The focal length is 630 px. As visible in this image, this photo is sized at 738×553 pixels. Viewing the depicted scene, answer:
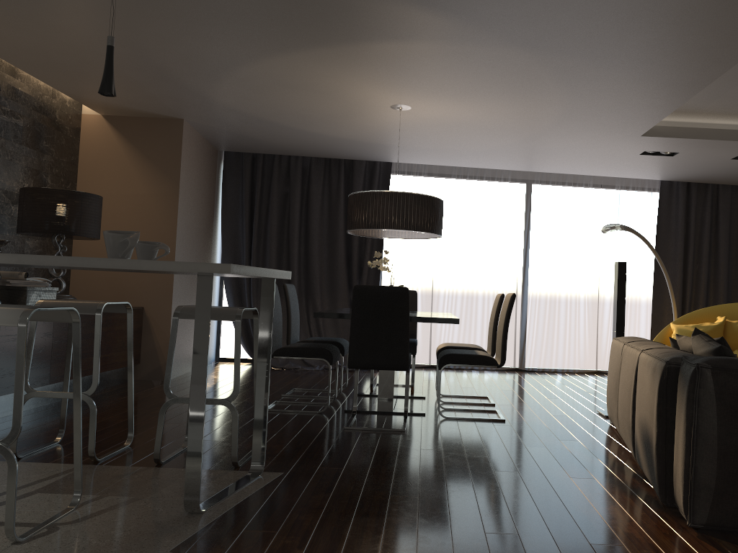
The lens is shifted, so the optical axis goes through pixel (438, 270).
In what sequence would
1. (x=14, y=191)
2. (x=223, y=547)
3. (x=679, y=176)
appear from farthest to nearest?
(x=679, y=176) → (x=14, y=191) → (x=223, y=547)

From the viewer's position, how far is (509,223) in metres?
8.19

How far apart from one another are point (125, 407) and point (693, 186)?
22.5 ft

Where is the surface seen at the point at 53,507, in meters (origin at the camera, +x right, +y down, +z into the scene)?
(-1.53, 0.94, 2.52)

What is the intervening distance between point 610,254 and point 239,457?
240 inches

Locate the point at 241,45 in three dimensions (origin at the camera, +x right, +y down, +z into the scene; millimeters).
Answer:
(-1299, -1479, 4172)

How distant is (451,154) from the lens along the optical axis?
7054 mm

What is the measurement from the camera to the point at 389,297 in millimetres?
4210

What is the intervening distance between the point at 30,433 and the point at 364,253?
459cm

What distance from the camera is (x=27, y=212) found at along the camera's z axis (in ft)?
16.2

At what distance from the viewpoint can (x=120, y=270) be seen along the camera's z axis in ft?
9.15

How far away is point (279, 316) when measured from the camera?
5.02 meters

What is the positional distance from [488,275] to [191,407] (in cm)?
593

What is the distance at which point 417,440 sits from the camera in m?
3.99

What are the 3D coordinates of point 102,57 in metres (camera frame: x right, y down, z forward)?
(-2.39, -1.52, 4.51)

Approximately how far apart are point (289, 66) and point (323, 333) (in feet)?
12.7

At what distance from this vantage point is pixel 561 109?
17.2 ft

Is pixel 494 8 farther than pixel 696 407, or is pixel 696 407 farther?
pixel 494 8

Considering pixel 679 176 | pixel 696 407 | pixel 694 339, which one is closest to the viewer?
pixel 696 407

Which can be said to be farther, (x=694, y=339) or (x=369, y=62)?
(x=369, y=62)

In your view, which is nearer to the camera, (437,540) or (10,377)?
(437,540)

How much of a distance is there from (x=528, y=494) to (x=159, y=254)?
4.48 meters

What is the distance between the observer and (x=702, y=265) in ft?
26.6
